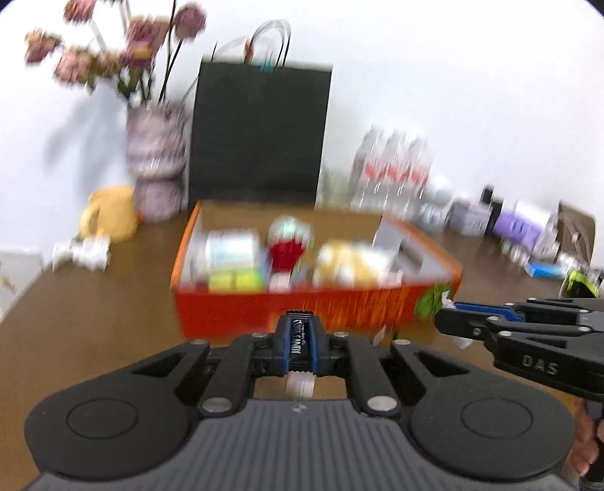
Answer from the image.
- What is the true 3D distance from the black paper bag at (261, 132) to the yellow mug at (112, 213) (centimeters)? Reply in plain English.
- The actual distance between the black paper bag at (261, 132) and the yellow mug at (112, 213) is close to 31.1 centimeters.
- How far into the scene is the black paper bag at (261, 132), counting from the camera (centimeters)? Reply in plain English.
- The black paper bag at (261, 132) appears at a camera distance of 49.2 centimeters.
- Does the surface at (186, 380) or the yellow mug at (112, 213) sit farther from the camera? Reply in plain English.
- Of the surface at (186, 380) and the yellow mug at (112, 213), the more distant from the viewpoint is the yellow mug at (112, 213).
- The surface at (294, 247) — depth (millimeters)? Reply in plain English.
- The depth of the surface at (294, 247) is 372 millimeters.
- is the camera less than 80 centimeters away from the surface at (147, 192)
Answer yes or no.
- yes
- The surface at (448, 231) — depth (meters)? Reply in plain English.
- Relative to the camera, the surface at (448, 231) sits at a depth of 0.690 meters.
